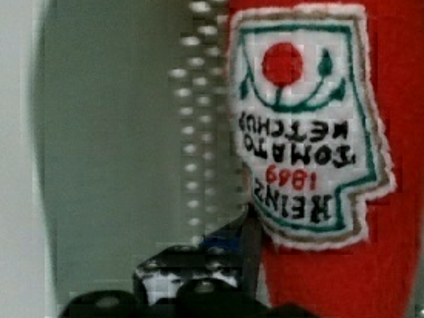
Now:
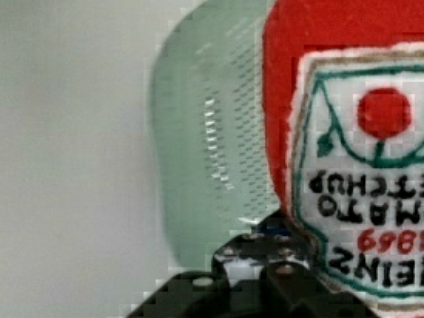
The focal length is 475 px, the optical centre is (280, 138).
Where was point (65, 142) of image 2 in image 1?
out of view
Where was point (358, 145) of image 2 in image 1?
moved
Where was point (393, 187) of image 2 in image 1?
moved
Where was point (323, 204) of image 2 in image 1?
moved
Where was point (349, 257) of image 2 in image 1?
moved
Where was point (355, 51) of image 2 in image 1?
moved
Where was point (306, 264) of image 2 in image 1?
on the gripper
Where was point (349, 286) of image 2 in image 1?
moved
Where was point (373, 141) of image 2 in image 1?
moved
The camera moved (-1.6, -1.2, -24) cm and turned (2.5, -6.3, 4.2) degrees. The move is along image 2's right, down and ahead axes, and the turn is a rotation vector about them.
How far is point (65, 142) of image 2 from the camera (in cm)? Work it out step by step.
Match in image 1: out of view, so can't triangulate
Estimated depth ≈ 40.7 cm
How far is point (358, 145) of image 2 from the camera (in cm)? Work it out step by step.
Match in image 1: it moved, so can't triangulate
Estimated depth ≈ 12.3 cm
